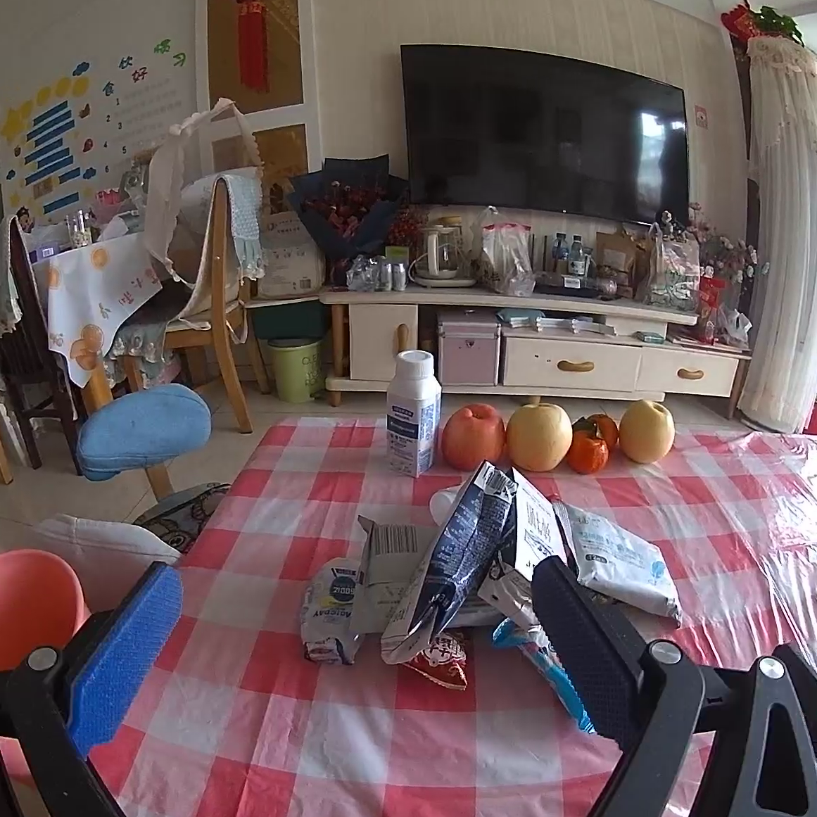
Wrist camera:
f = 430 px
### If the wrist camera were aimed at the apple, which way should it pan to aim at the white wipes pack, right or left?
Right

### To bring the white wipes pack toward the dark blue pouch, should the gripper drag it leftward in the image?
Yes

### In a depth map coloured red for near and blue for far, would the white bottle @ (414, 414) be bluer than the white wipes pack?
Yes

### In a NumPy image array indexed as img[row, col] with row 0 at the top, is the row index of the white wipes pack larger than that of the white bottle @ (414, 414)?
Yes

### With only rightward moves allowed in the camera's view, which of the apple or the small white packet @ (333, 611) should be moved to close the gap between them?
The small white packet

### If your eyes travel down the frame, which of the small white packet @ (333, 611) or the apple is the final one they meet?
The small white packet

